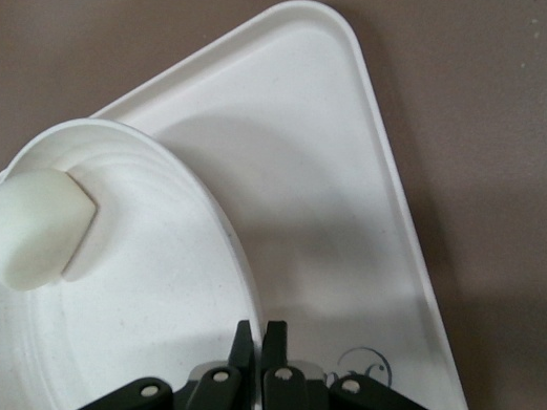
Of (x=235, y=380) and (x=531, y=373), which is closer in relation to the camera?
(x=235, y=380)

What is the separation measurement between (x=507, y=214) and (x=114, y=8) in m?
0.25

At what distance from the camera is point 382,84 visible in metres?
0.17

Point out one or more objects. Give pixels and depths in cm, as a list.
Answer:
- plate (130, 351): 22.2 cm
- bun (28, 227): 20.1 cm
- tray (307, 141): 18.9 cm

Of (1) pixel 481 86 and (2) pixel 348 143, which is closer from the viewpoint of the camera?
(1) pixel 481 86

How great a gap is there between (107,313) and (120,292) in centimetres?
1.6

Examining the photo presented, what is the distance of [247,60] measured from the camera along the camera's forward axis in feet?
0.66

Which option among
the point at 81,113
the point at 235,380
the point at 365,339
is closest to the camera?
the point at 235,380

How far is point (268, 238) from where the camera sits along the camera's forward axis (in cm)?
20.3

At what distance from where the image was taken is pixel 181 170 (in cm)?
15.8

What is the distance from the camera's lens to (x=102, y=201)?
0.714 feet

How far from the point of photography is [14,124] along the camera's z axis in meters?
0.32

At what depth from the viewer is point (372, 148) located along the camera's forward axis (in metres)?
0.17

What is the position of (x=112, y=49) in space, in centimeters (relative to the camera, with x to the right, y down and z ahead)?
(-10.2, -9.9, 25.9)

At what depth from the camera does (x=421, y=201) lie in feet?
0.55

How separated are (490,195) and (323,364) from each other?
10.6 centimetres

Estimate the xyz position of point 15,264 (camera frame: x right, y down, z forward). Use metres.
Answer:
(-0.127, 0.029, 0.204)

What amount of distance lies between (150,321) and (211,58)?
0.14 metres
